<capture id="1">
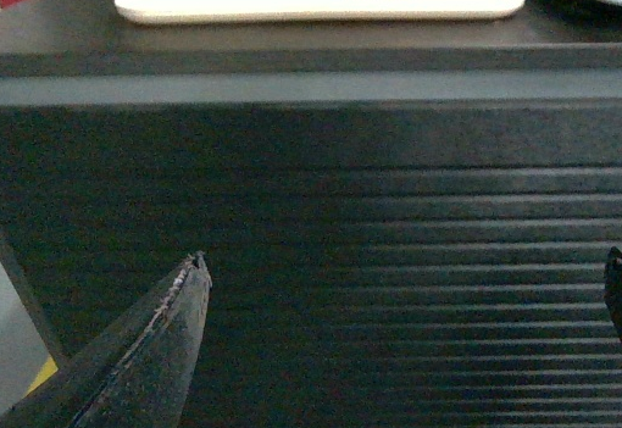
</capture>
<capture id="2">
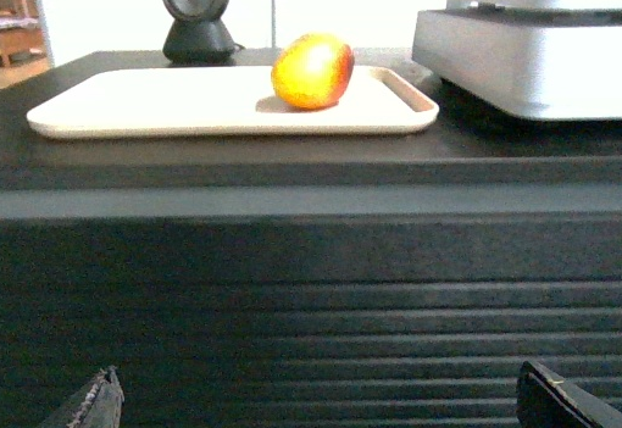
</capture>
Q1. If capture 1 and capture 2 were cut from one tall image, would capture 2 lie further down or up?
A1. Up.

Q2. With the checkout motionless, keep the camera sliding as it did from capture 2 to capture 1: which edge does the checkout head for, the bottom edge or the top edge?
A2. The top edge.

